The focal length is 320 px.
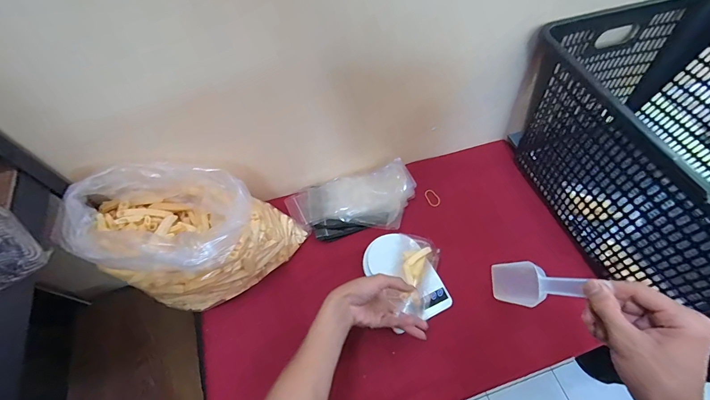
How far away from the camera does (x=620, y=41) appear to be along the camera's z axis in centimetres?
66.2

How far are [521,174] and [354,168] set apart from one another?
425mm

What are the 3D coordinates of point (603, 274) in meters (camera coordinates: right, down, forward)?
(0.490, 0.146, 0.622)

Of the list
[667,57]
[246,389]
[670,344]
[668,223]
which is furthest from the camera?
[667,57]

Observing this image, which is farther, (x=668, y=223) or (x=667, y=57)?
(x=667, y=57)

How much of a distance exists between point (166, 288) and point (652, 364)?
623 millimetres

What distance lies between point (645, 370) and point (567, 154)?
1.367 feet

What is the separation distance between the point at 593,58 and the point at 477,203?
0.374 meters

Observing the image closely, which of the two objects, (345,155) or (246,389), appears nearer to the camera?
(246,389)

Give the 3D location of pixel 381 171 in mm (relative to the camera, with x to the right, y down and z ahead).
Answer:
(63, -68, 752)

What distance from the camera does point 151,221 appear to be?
0.571 meters

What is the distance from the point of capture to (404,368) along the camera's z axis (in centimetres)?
60.1

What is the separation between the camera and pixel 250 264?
55.4 cm

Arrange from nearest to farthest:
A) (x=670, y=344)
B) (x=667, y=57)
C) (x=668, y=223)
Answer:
1. (x=670, y=344)
2. (x=668, y=223)
3. (x=667, y=57)

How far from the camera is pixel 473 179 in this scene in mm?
787

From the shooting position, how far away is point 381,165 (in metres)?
0.756

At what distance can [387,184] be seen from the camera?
2.402 feet

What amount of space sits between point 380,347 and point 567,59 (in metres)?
0.588

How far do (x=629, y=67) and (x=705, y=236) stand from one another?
1.588 ft

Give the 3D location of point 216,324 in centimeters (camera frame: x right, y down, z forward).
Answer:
(-26.2, 23.6, 59.9)

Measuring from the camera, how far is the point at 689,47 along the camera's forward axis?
66.6 centimetres

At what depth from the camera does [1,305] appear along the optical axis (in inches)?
13.89
